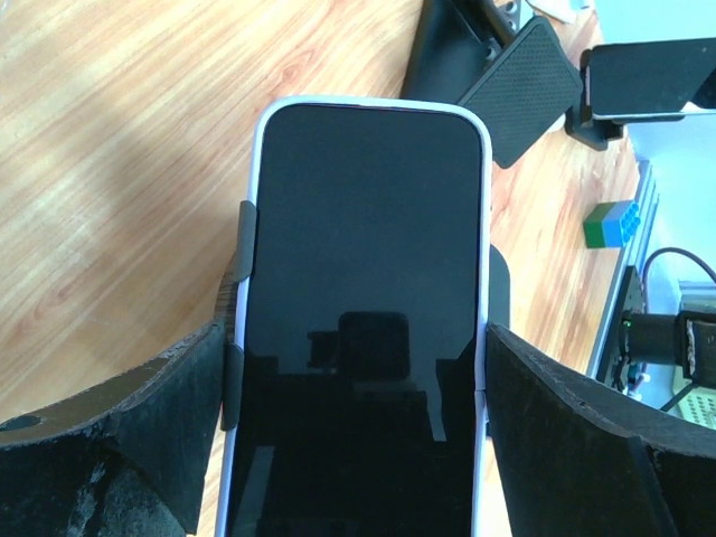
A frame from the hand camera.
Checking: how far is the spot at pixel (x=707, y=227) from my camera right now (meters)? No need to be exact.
0.79

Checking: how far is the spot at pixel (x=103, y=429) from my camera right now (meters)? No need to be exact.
0.07

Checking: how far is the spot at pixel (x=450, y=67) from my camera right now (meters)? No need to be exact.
0.33

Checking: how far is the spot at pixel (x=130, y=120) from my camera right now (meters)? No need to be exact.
0.18

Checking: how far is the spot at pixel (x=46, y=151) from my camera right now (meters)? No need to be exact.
0.16

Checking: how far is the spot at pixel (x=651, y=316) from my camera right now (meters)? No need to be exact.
0.58

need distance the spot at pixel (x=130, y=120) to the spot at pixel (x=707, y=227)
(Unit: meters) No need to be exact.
0.90

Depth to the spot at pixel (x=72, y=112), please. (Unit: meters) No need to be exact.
0.17

